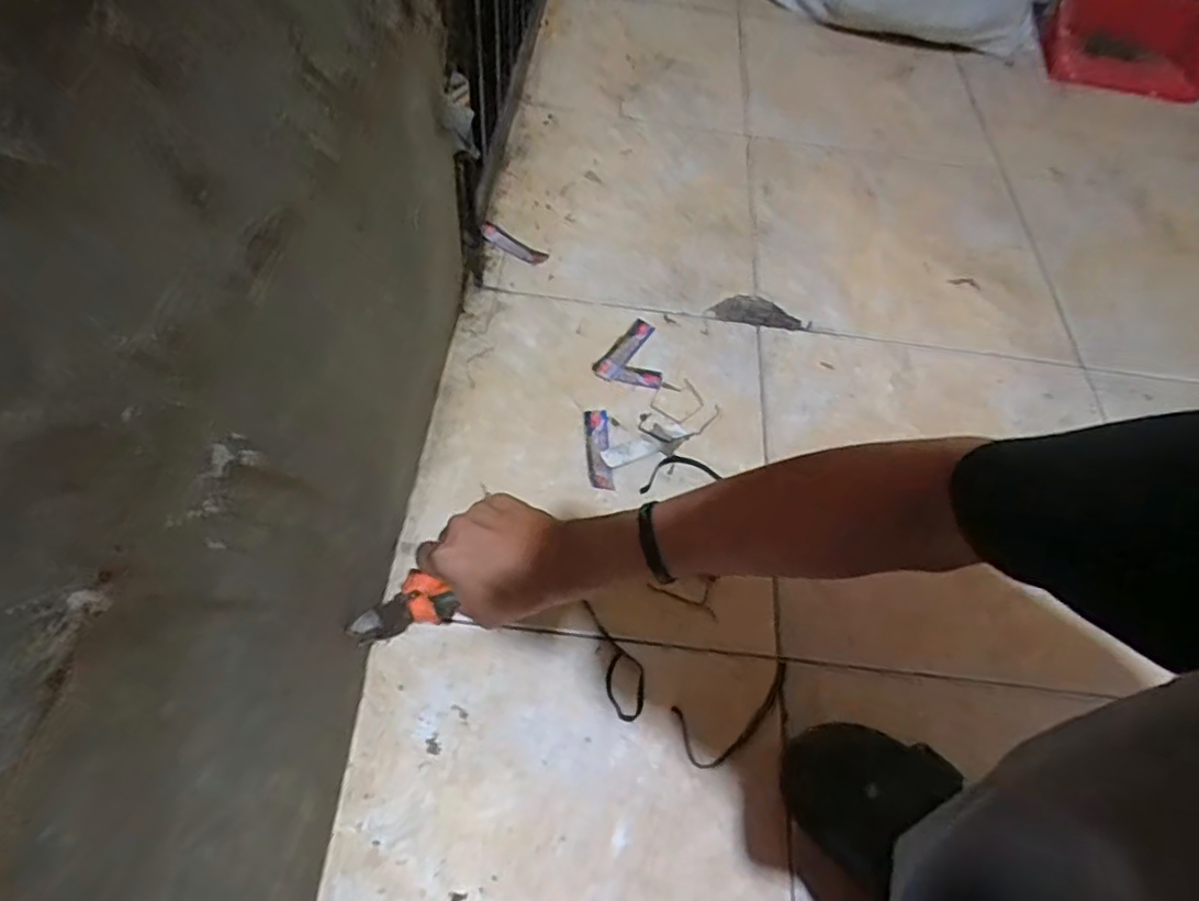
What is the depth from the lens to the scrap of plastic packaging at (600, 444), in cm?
68.8
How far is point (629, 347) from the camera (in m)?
0.76
